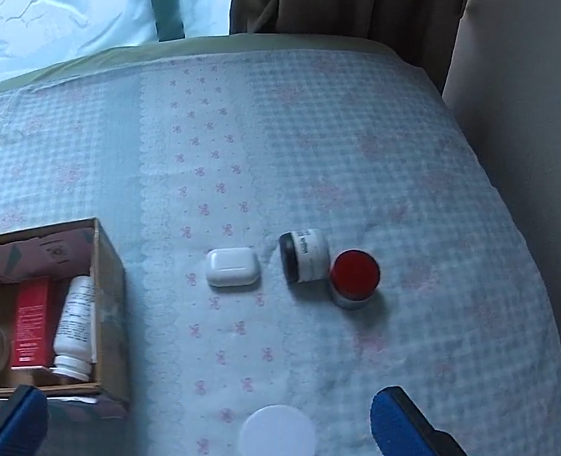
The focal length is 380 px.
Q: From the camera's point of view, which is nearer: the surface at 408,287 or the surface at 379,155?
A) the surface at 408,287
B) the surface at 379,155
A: A
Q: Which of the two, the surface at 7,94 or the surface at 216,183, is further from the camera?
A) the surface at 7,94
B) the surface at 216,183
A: A
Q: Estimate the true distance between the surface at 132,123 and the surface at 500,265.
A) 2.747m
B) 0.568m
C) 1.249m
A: B
